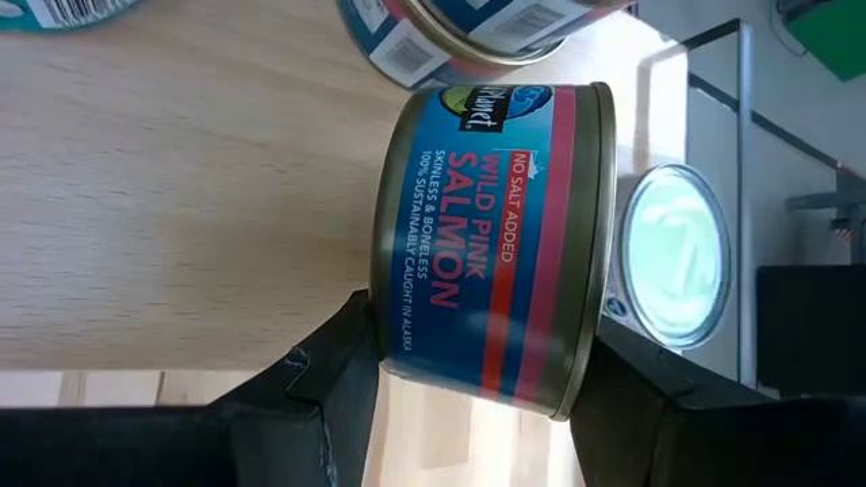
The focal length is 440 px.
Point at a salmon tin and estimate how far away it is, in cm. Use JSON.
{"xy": [499, 240], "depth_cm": 8.2}
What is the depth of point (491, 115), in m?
0.092
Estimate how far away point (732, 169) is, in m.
2.161
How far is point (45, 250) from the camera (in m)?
0.120
